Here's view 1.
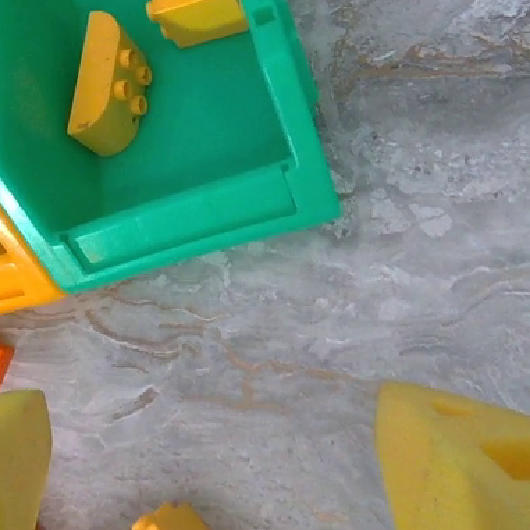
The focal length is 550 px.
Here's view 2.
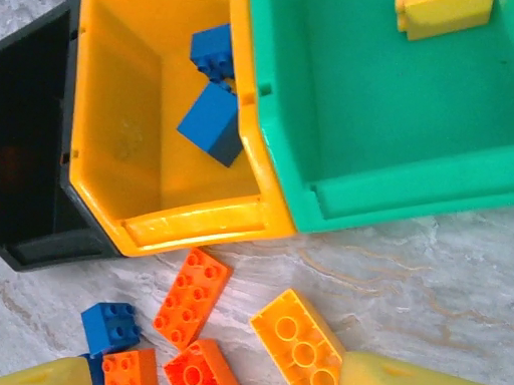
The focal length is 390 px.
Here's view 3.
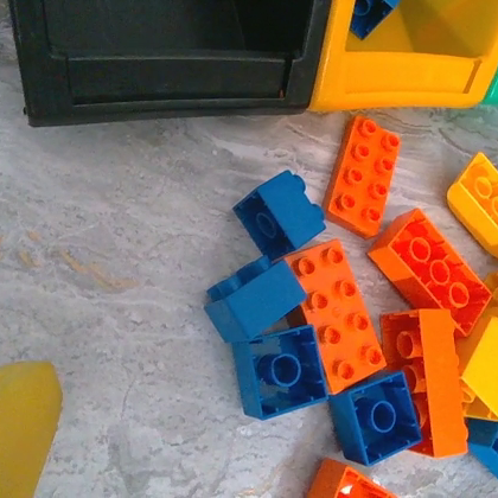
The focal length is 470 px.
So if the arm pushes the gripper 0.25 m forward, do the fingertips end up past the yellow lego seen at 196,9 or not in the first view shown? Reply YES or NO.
YES.
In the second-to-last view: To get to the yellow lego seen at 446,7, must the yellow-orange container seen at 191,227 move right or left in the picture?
right
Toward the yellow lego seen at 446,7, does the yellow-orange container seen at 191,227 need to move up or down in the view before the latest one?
up
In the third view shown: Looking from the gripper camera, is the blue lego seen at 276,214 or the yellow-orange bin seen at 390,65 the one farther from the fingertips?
yellow-orange bin
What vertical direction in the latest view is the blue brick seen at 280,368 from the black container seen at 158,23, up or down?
down
